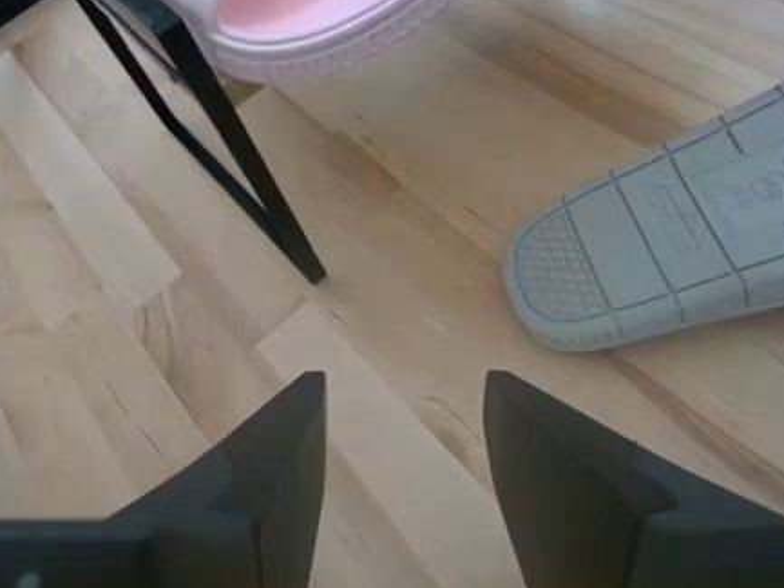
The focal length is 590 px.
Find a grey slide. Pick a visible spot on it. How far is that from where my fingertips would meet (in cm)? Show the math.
Where the fingertips would meet: pixel (414, 389), depth ~ 10.9 cm
Grey slide: pixel (774, 214), depth ~ 24.4 cm
Forward = object depth - fingertip depth = 24.4 - 10.9 = 13.5 cm
Right of the fingertips ~ 16.5 cm
Down from the fingertips ~ -5.0 cm
Total distance = sqrt(forward**2 + right**2 + down**2) = sqrt(13.5**2 + 16.5**2 + (-5.0)**2) = 21.9 cm
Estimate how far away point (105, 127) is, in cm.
47.3
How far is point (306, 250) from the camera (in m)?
0.325
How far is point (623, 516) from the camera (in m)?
0.062
